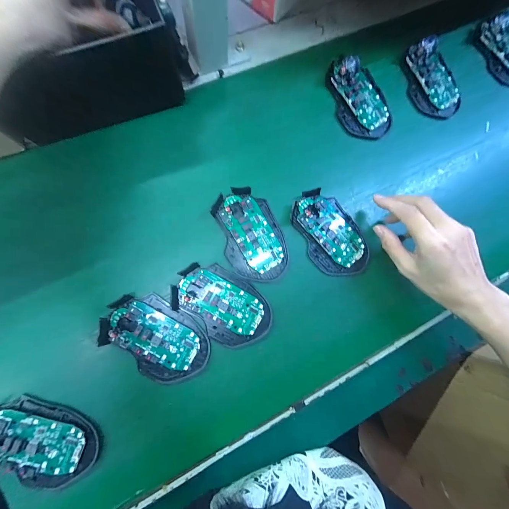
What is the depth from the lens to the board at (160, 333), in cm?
25.3
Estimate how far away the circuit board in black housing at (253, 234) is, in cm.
28.3
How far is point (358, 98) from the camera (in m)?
0.29
